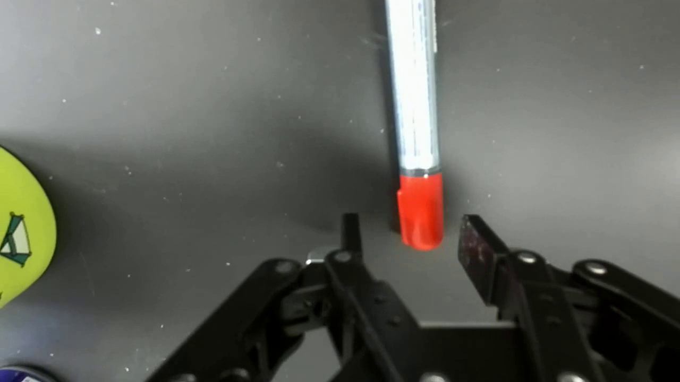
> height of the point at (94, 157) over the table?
0.0 inches.
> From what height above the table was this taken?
6.9 inches.
